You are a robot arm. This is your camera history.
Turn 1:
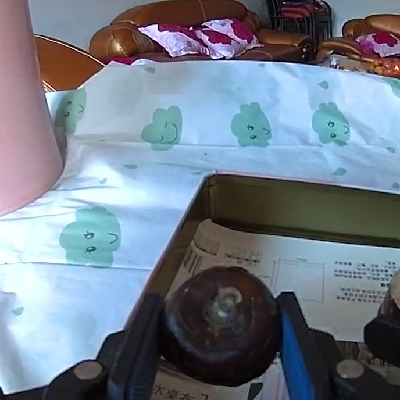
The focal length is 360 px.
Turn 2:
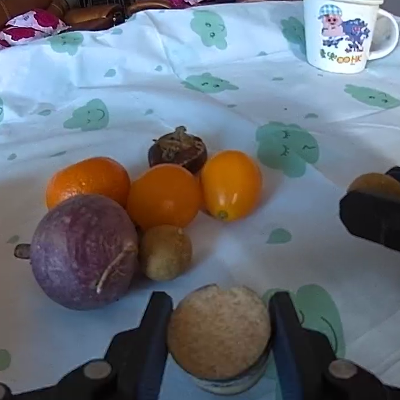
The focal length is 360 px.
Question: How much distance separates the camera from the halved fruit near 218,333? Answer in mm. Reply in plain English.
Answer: The halved fruit near 218,333 sits about 104 millimetres away.

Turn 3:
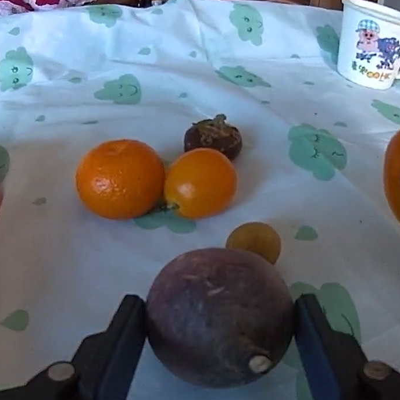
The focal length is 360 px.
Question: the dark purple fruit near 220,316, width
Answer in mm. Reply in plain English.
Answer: Probably around 46 millimetres.

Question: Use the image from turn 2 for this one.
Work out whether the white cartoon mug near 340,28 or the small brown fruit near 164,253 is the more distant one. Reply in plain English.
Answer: Probably the white cartoon mug.

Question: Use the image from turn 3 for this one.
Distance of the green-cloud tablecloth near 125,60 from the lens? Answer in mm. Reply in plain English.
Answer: Depth: 362 millimetres.

